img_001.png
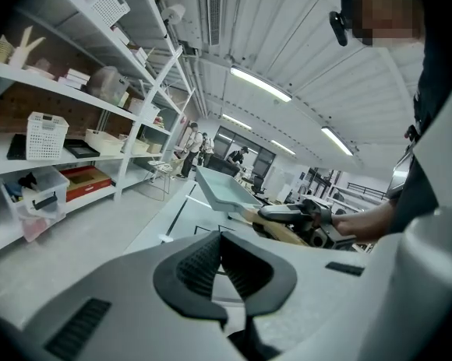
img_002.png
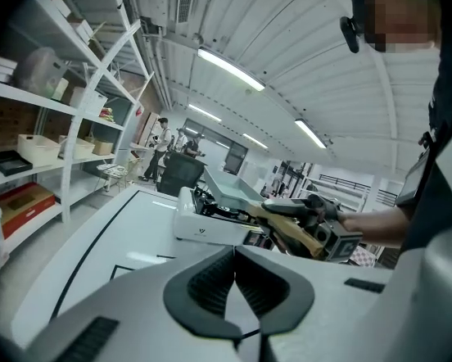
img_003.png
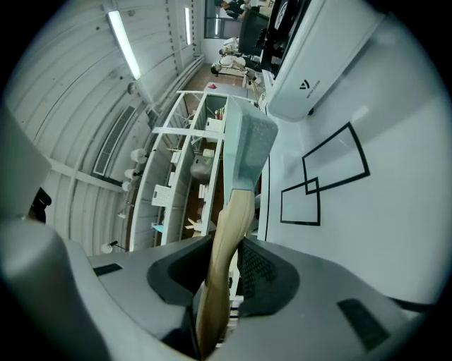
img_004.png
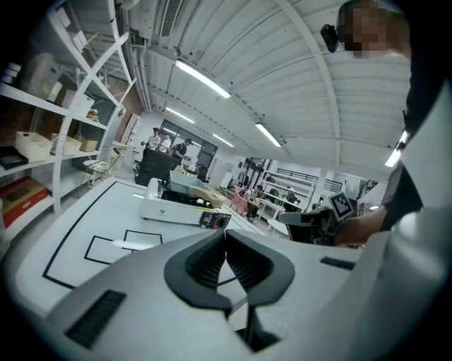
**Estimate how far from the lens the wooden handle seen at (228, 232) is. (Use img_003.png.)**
Approximately 0.3 feet.

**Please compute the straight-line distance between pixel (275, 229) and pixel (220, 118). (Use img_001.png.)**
Approximately 15.6 feet.

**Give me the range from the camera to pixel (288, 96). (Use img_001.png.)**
Approximately 5.4 feet.

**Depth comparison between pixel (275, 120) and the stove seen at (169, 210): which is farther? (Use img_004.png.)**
Pixel (275, 120).

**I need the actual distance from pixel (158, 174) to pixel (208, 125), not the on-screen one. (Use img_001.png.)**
Approximately 9.9 feet.

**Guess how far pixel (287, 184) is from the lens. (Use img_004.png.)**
Approximately 13.0 feet.

